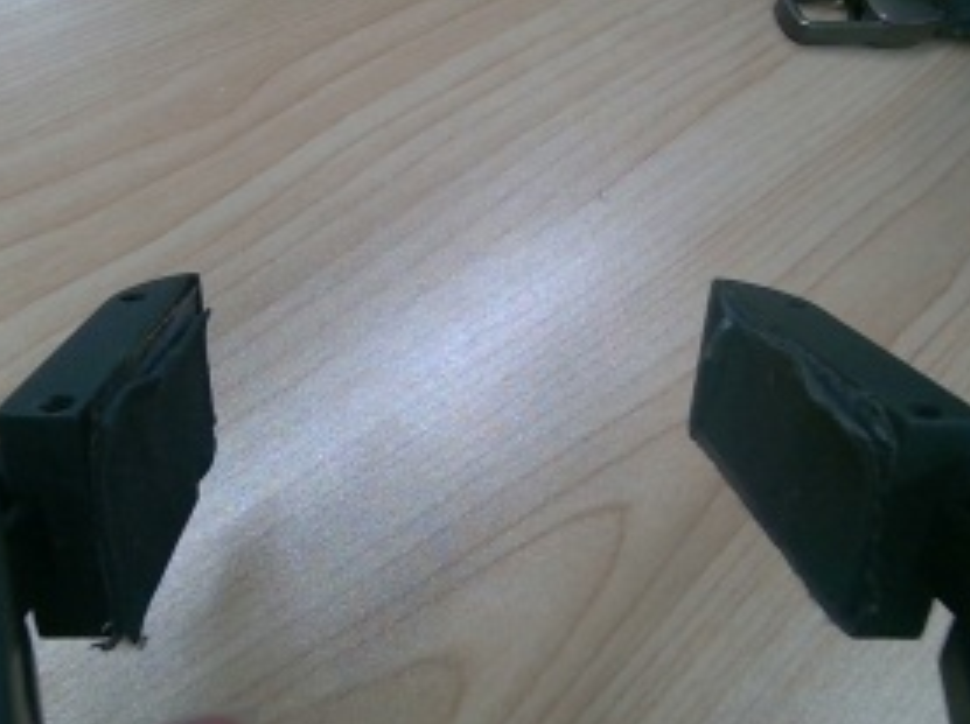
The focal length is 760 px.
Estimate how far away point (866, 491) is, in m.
0.073
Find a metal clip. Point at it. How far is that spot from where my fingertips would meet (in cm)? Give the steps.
Where the fingertips would meet: at (440, 306), depth ≈ 10.8 cm
Metal clip: at (894, 8), depth ≈ 20.1 cm
Forward = object depth - fingertip depth = 20.1 - 10.8 = 9.3 cm
Right of the fingertips ≈ 12.6 cm
Down from the fingertips ≈ -8.4 cm
Distance = √(forward² + right² + down²) = √(9.3² + 12.6² + (-8.4)²) = 17.8 cm
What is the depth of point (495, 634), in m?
0.121
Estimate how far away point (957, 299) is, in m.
0.163
